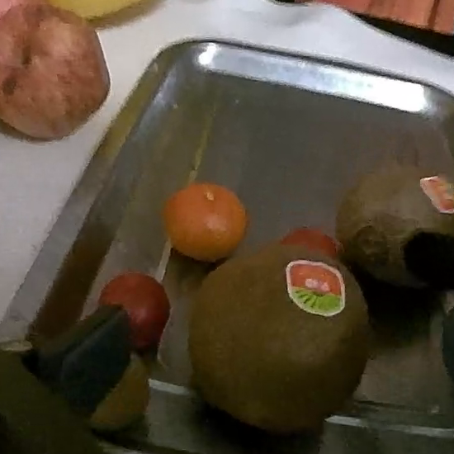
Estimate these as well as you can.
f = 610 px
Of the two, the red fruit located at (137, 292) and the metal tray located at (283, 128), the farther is the metal tray.
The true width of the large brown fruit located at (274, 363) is five centimetres.
